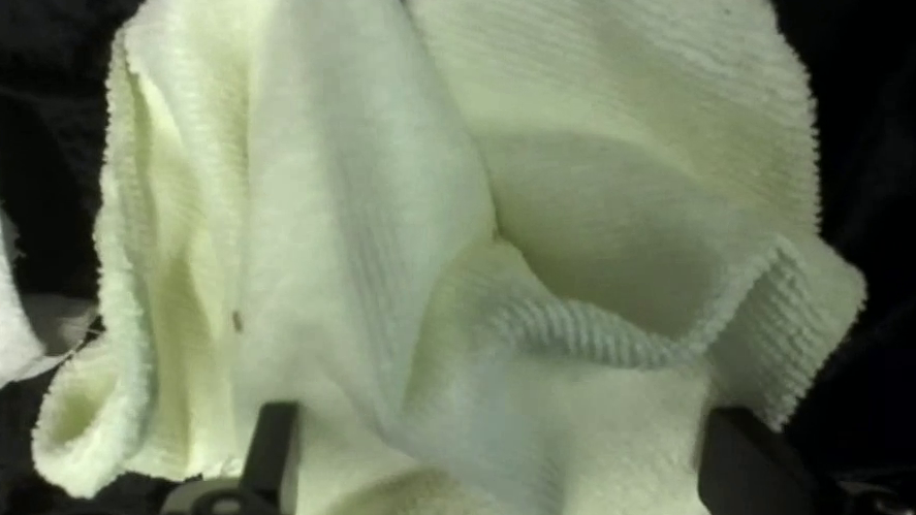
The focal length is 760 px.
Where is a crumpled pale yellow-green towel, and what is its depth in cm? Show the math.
Location: (368, 199)
Edges: (100, 278), (861, 278)
Size in the image = 861 - 100 = 761 px
Real size ~ 14.7 cm
Depth = focal length * real size / size in the image = 760 * 14.7 / 761 = 14.7 cm
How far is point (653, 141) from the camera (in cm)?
15.8
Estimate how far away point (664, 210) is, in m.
0.146
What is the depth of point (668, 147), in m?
0.158
